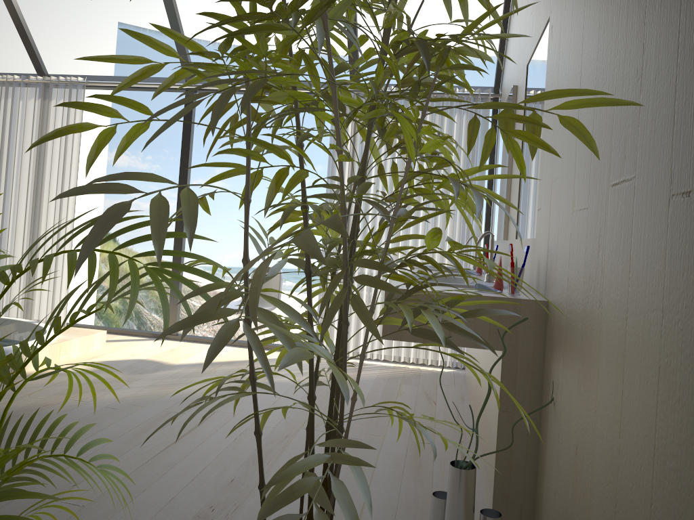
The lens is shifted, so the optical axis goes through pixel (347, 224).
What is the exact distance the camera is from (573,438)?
1.48 metres

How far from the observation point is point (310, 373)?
96cm

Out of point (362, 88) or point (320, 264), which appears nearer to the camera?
point (362, 88)

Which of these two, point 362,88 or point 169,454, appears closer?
point 362,88

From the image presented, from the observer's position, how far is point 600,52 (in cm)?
147

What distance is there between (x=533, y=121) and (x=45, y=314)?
5092 millimetres

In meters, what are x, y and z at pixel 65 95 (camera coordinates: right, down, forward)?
(-2.34, -1.07, 4.98)

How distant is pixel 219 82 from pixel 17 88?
5.20m

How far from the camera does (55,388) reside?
326 centimetres

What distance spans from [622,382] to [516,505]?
102cm

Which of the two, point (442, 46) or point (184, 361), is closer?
point (442, 46)

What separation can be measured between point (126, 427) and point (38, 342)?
1.95 metres

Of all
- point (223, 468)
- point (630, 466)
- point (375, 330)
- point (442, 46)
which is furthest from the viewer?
point (223, 468)

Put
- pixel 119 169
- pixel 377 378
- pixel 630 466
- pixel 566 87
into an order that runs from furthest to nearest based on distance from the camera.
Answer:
pixel 119 169 > pixel 377 378 > pixel 566 87 > pixel 630 466

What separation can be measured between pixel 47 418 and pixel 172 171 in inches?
548

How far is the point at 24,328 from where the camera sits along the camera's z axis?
14.3 feet

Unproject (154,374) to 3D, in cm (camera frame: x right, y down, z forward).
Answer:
(-120, 93, 373)

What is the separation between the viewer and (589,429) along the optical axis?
1.33 metres

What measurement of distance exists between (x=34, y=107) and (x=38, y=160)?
449 mm

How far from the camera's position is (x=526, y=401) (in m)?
1.95

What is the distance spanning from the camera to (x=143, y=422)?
2809 millimetres

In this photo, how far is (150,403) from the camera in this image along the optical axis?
311 centimetres

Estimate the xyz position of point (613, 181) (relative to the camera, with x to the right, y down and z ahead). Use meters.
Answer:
(0.57, -0.09, 1.28)
